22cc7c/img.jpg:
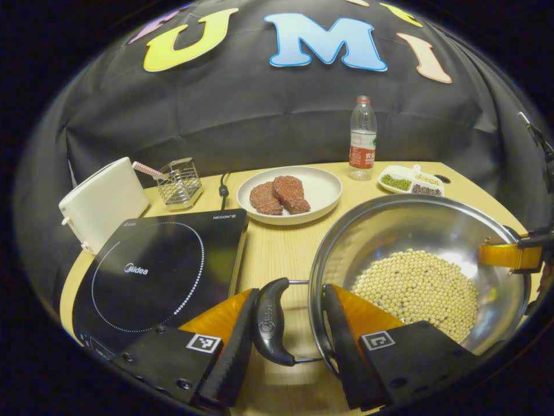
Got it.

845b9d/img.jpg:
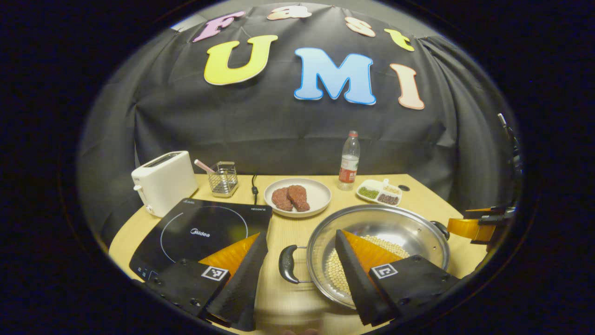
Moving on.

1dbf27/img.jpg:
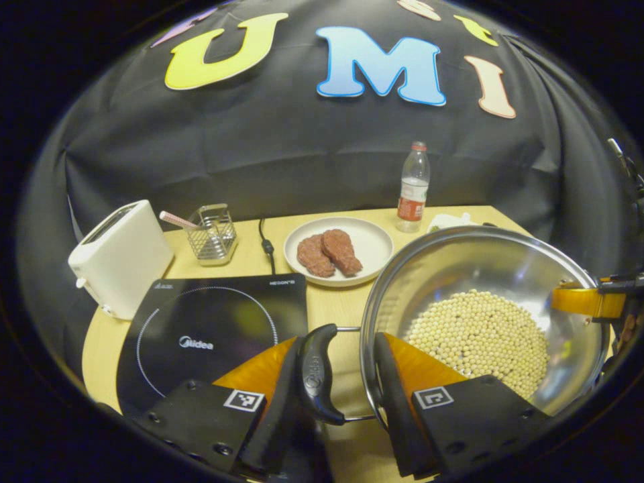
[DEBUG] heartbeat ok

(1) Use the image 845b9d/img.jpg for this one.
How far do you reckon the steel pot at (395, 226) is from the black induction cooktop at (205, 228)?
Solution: About 425 mm.
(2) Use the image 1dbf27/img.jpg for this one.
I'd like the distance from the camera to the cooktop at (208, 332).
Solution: About 213 mm.
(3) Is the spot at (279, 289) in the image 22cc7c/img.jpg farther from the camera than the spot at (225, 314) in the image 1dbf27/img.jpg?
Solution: No.
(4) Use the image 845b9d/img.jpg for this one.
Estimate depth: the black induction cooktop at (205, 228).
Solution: About 248 mm.
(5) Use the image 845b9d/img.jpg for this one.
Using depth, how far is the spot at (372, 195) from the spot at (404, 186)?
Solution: About 219 mm.
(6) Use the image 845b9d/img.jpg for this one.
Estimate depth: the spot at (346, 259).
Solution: About 97 mm.
